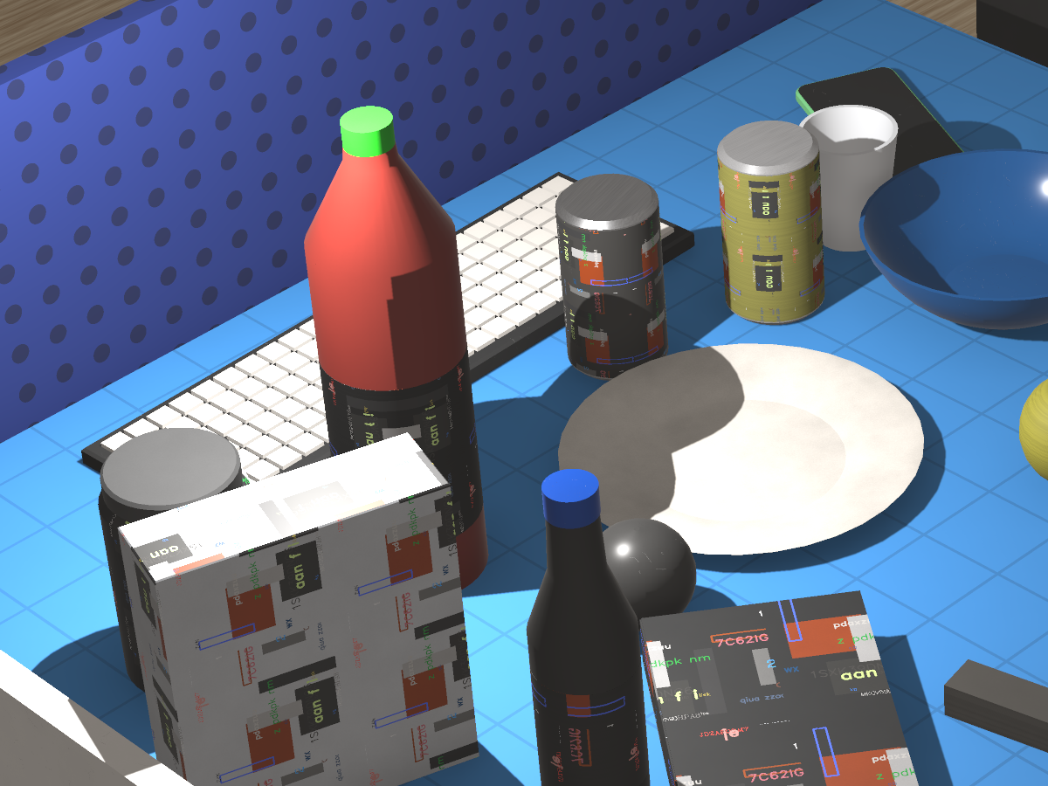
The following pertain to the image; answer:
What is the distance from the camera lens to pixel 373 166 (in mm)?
2169

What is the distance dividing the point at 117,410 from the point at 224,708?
46.0 centimetres

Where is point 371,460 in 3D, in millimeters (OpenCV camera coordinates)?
(-83, 37, 2099)

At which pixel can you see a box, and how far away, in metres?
(306,626), 2.081 metres

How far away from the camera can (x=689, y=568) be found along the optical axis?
7.353 feet

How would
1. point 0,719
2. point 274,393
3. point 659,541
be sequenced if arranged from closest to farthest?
point 0,719 < point 659,541 < point 274,393

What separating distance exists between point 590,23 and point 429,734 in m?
0.74

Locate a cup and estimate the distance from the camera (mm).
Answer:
(851, 166), 2547 mm

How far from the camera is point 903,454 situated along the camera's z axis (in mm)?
2373

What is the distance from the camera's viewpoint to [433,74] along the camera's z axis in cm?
263.7

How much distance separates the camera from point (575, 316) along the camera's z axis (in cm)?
246.9

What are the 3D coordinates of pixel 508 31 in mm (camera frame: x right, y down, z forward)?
(-11, -252, 2672)

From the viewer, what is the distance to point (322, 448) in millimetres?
2425

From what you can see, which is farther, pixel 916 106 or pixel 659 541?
pixel 916 106

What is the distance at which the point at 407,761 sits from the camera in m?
2.16

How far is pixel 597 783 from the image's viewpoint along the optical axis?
6.803 ft

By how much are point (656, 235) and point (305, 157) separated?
0.28 metres

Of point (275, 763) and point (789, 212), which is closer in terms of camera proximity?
point (275, 763)

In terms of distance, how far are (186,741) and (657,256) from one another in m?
0.53
